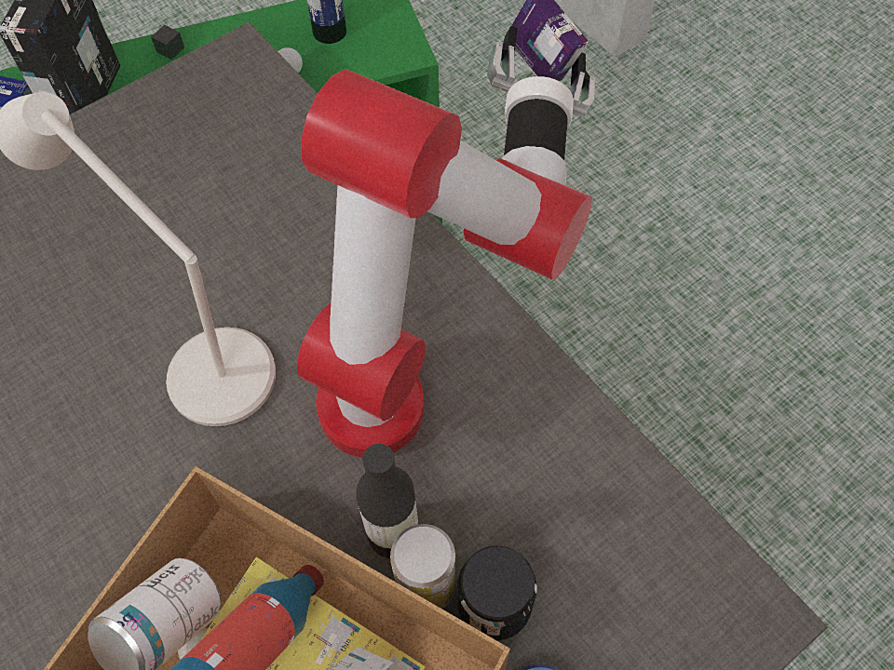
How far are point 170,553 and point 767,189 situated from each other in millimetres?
1818

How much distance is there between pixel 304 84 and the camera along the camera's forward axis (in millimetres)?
1431

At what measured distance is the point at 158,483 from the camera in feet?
3.671

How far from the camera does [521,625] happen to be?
99.8 centimetres

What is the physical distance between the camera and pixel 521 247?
0.992 meters

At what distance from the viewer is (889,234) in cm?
227.3

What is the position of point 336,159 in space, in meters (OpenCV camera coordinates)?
(-0.095, -0.151, 0.808)

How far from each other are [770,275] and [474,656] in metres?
1.494

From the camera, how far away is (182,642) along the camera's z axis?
0.908m

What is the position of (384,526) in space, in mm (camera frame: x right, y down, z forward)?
(-65, 197, 968)

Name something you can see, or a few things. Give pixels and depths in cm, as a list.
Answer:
- can (425, 563): 94.5 cm
- box (548, 38): 113.0 cm

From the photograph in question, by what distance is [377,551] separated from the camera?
106.4cm

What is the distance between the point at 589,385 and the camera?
1176mm

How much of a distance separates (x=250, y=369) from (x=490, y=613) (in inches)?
17.17

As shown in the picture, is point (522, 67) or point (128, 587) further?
point (522, 67)

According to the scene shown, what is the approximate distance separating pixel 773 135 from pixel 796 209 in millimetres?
240

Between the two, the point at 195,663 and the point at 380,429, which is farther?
the point at 380,429

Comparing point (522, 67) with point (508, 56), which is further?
point (522, 67)
